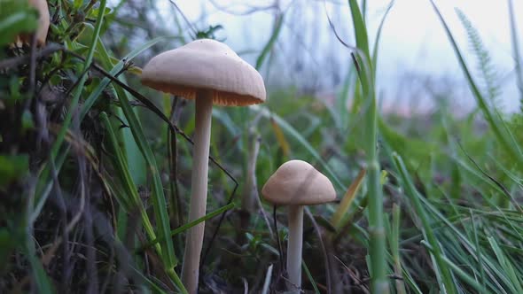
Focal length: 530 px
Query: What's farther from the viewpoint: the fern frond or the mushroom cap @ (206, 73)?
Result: the fern frond
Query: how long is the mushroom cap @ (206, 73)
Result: 3.9 cm
